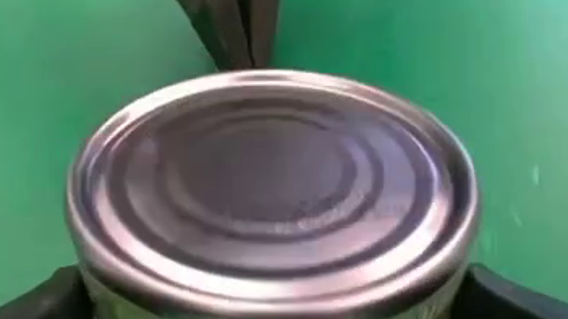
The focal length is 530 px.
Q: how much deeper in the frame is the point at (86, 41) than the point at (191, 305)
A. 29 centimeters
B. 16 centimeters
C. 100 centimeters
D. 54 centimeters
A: B
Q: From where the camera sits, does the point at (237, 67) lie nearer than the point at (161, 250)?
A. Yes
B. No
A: B
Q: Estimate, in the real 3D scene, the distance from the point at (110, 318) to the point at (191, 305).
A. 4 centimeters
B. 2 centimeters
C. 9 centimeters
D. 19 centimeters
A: B
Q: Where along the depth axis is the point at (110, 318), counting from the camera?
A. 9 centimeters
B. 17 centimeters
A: A
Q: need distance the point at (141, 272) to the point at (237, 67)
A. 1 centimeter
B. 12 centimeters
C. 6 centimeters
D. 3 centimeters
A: B
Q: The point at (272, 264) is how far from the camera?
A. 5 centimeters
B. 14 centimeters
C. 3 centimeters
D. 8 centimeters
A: D
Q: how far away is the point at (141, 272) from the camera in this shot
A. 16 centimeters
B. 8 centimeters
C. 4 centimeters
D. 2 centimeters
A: B
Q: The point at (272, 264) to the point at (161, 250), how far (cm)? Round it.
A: 2 centimeters
